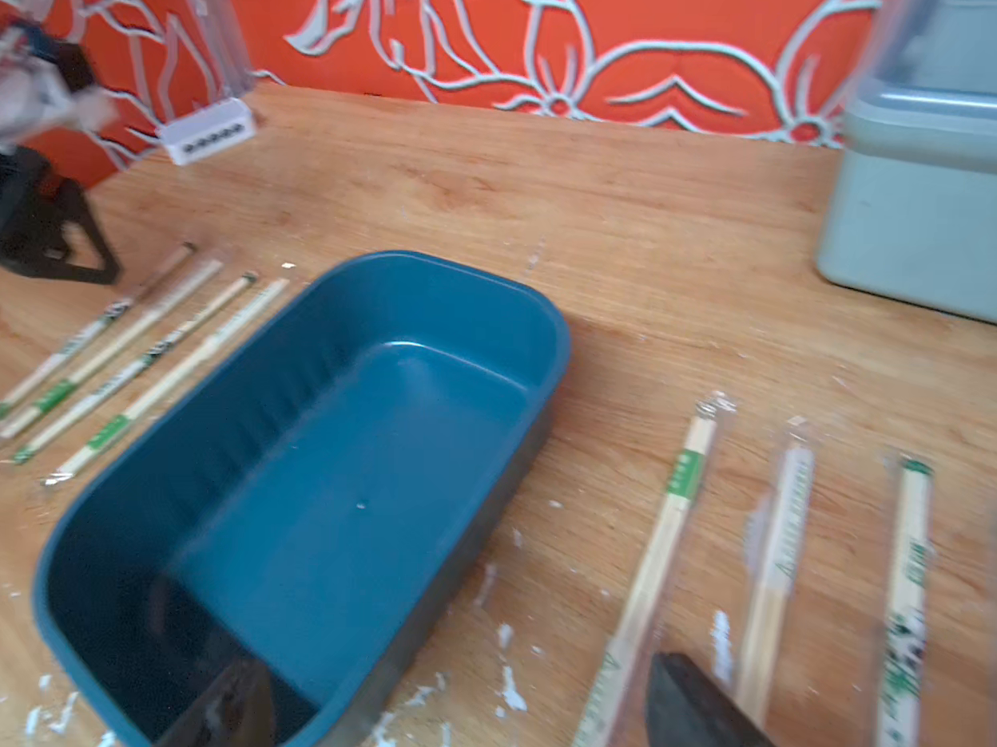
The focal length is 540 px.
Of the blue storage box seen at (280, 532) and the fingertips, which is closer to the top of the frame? the blue storage box seen at (280, 532)
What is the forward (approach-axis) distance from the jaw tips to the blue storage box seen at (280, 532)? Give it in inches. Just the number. 6.3
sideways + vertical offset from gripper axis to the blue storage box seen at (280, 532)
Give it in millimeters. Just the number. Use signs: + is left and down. [98, 109]
